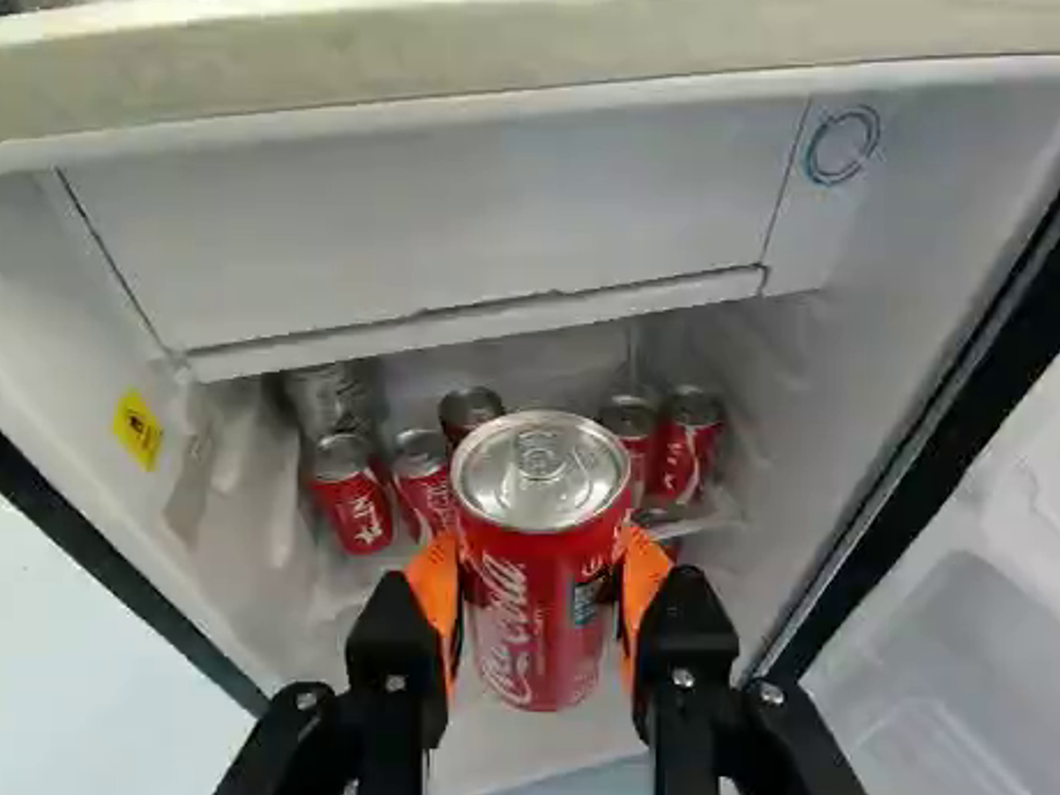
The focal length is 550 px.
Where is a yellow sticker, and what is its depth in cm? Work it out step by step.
Pixel: (139, 428)
Opposite edges: (118, 402), (159, 461)
Apparent size = √((159 - 118)² + (461 - 402)²) = 72 px
Physical size ≈ 3.3 cm
Distance from the camera = focal length × physical size / apparent size = 550 × 3.3 / 72 = 25.2 cm
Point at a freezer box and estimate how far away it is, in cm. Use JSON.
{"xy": [451, 248], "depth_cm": 26.8}
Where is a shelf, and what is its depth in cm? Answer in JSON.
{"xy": [710, 511], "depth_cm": 52.3}
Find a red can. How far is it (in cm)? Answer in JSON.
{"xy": [539, 576], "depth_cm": 16.0}
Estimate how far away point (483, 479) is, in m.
0.162
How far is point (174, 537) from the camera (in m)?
0.270
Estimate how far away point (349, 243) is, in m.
0.250
